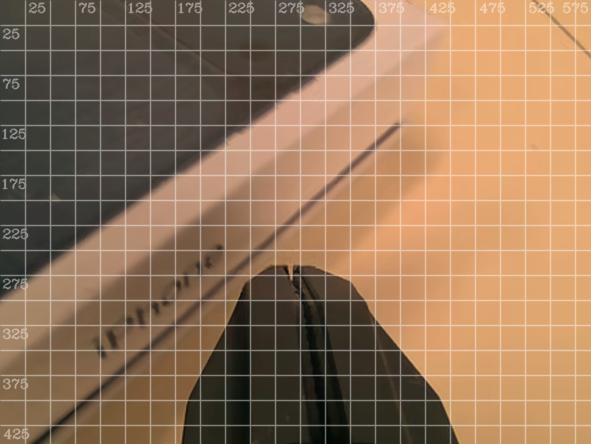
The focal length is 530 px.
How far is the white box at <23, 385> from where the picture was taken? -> 3.1 inches.
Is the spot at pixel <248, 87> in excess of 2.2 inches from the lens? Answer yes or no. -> Yes.
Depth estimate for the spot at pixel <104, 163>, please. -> 3.6 inches.
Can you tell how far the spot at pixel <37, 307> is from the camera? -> 3.1 inches.
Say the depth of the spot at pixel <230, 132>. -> 4.0 inches.
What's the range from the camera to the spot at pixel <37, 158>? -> 3.6 inches.
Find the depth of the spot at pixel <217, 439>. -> 2.4 inches.
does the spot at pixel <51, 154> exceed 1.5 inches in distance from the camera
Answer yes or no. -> Yes.
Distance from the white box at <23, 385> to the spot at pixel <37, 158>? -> 1.5 inches.
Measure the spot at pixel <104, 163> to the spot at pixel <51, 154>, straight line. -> 0.4 inches.
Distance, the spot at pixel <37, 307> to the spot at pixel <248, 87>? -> 2.4 inches.
